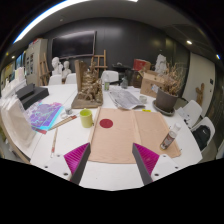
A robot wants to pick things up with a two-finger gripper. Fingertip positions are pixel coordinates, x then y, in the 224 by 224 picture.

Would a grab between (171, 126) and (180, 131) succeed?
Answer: Yes

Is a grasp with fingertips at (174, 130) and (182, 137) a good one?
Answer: No

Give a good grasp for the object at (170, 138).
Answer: [[171, 126], [179, 133]]

